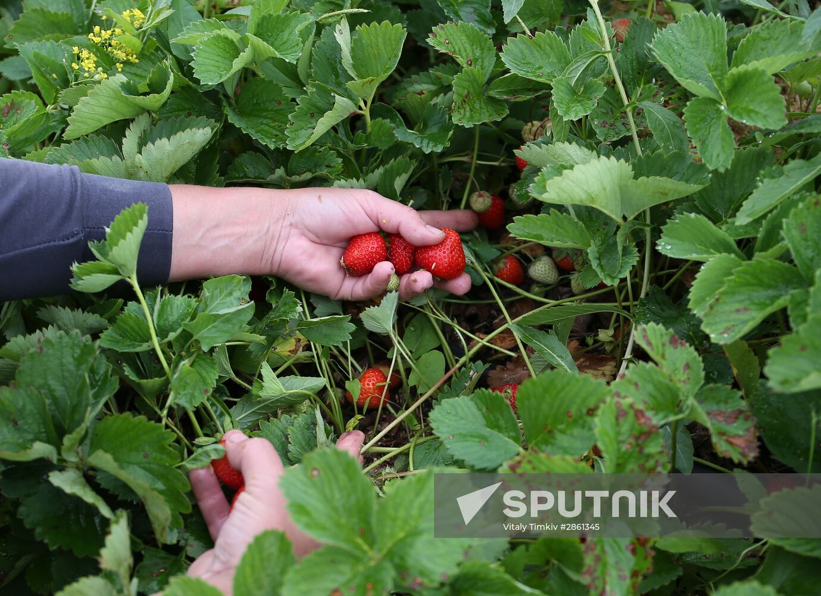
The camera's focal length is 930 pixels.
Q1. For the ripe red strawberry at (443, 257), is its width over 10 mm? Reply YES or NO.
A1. YES

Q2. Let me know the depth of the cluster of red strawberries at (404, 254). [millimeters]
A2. 654 mm

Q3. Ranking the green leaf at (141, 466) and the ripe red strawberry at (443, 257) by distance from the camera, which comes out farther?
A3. the ripe red strawberry

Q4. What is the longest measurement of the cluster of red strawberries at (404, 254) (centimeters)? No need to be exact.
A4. 8 cm

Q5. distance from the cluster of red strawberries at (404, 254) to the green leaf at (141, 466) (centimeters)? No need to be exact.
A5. 24 cm

